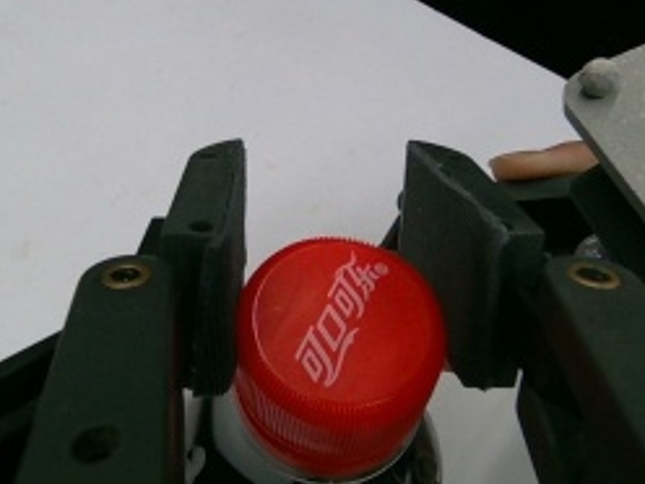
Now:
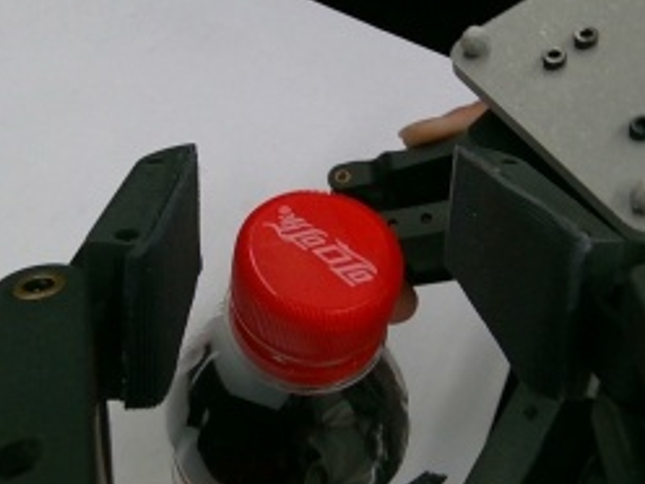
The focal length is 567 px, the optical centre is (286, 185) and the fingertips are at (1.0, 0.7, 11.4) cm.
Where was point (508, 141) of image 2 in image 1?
[621, 209]
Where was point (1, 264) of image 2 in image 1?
[61, 235]
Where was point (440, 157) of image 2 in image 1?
[535, 200]
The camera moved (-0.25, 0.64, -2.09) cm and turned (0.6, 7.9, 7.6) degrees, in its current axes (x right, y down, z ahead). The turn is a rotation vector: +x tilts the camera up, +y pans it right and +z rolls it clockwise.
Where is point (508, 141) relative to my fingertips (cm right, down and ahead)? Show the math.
Match in image 1: (621, 209)
Lens distortion: too large to triangulate
Estimated depth ≈ 12.5 cm
Right of the camera = (x − centre x) × depth / focal length = (508 − 286) × 12.5 / 567 = 4.9 cm
Down from the camera = (y − centre y) × depth / focal length = (141 − 185) × 12.5 / 567 = -1.0 cm
From the fingertips = (right, down, depth) − fingertips = (4.9, -1.0, 12.5) − (1.0, 0.7, 11.4) = (3.9, -1.7, 1.1) cm
Would the fingertips close on that exact spot? no
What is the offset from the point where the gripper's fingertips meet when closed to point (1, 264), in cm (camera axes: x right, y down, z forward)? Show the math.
Match in image 1: (61, 235)
Lens distortion: small, but the parallax is too slight for a reliable depth
Estimated depth ≈ 31.1 cm
Right of the camera ≈ -15.8 cm
Down from the camera ≈ 4.4 cm
From the fingertips = (right, down, depth) − fingertips = (-15.8, 4.4, 31.1) − (1.0, 0.7, 11.4) = (-16.8, 3.7, 19.7) cm
Would the fingertips close on that exact spot? no
